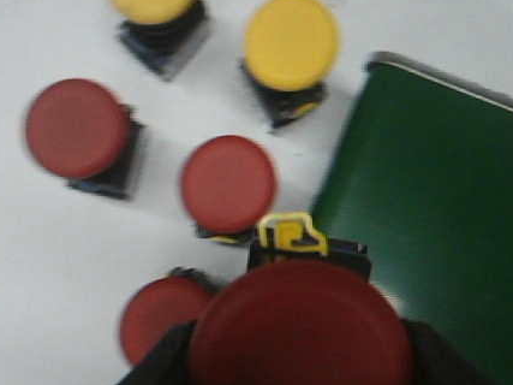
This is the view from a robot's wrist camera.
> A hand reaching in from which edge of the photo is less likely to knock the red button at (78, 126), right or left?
Right
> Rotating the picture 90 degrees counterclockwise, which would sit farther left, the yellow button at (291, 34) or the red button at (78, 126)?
The yellow button
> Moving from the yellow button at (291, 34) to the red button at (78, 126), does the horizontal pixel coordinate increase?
No
